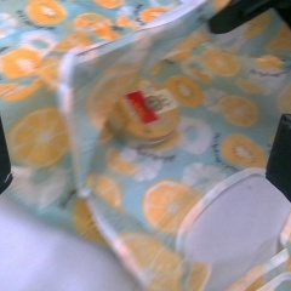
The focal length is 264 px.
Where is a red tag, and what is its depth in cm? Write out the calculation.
Pixel: (139, 108)
Edge pixels: (131, 92), (151, 122)
Span in pixels = sqrt((151 - 131)^2 + (122 - 92)^2) = 36 px
Physical span ≈ 3.5 cm
Distance from the camera = focal length * physical span / span in pixels = 264 * 3.5 / 36 = 25.7 cm
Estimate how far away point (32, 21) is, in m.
0.304
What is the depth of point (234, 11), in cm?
17.6
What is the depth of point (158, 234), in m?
0.210
